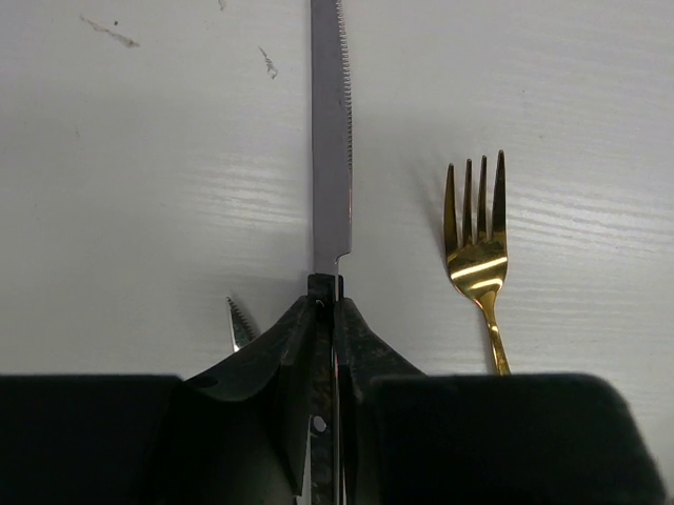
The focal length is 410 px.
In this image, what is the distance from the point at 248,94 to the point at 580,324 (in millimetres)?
156

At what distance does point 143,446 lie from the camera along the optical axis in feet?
0.11

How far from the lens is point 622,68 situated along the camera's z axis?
0.15m

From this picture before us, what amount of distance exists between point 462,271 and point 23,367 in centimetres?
17.4

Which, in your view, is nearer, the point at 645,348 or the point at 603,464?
the point at 603,464

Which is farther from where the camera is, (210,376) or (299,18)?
(299,18)

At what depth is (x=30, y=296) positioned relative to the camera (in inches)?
6.13

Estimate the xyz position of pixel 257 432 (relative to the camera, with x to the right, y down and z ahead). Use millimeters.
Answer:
(-12, 25, 58)

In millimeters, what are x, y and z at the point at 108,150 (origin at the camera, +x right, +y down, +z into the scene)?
(-84, -39, 148)

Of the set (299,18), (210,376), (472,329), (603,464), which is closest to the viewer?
(603,464)

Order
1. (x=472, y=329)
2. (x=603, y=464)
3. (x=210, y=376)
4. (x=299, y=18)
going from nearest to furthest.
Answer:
(x=603, y=464), (x=210, y=376), (x=299, y=18), (x=472, y=329)

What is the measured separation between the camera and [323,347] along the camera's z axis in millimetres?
145

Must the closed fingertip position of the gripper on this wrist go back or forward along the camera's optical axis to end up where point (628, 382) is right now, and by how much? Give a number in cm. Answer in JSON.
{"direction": "forward", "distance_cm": 1.9}

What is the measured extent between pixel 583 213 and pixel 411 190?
0.220 ft

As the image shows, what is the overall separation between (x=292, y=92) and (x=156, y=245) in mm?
76

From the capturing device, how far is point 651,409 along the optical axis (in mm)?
171

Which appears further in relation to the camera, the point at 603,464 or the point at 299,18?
the point at 299,18

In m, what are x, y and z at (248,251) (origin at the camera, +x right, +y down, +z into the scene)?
(-0.035, -0.002, 0.155)

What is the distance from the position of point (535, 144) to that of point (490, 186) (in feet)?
0.08

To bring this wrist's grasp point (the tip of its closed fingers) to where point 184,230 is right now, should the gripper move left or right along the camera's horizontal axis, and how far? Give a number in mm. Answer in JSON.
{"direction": "left", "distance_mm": 52}

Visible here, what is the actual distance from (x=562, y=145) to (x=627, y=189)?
0.03 meters

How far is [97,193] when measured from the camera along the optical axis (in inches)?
5.92

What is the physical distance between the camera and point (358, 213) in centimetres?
15.4

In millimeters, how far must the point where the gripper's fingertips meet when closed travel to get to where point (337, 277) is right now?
13

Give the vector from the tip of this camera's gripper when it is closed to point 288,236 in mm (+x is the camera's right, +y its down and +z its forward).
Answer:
(-14, -25, 5)

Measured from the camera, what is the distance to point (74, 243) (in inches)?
6.02

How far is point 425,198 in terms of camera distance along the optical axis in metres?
0.15
